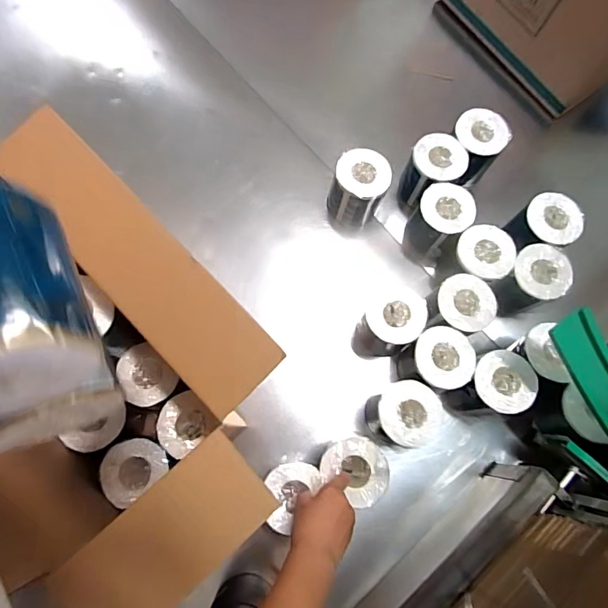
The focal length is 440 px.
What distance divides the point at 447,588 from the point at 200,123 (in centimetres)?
92.2

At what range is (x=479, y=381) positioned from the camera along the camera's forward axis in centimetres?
65.5

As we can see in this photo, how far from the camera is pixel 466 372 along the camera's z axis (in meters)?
0.660

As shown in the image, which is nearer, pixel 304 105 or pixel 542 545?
pixel 542 545

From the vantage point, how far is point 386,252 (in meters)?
0.824

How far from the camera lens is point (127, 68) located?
0.982 metres

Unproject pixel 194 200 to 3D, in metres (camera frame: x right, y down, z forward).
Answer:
(-0.222, -0.209, 0.891)

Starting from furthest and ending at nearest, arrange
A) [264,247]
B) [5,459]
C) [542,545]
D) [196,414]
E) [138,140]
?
[138,140] → [264,247] → [196,414] → [542,545] → [5,459]

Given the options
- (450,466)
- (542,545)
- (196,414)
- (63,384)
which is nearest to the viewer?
(63,384)

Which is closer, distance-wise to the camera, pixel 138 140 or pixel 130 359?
pixel 130 359

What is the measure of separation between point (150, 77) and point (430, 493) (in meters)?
1.004

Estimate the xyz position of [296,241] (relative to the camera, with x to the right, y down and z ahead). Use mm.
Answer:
(-14, -119, 838)

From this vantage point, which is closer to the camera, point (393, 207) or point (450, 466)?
point (450, 466)

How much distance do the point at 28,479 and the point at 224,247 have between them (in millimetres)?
510

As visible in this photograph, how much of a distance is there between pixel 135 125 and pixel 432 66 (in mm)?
651

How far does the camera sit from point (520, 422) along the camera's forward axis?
2.455ft

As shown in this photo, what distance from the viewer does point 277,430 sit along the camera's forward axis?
0.745m

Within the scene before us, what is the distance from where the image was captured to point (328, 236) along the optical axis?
0.829 metres

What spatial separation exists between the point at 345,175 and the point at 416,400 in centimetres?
38.4

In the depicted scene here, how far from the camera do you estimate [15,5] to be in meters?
1.005

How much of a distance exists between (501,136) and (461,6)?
1.203ft

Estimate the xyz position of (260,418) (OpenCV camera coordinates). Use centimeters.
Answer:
(-7.5, 19.6, 75.3)

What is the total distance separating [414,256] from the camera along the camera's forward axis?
82.2 cm
